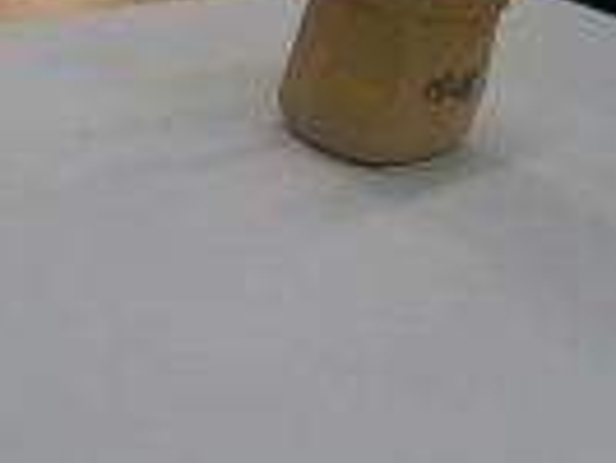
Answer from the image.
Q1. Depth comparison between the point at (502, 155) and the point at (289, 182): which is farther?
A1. The point at (502, 155)

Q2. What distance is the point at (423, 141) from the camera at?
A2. 0.405 metres

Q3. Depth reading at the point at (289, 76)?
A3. 0.415 metres

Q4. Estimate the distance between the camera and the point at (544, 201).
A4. 0.407 metres

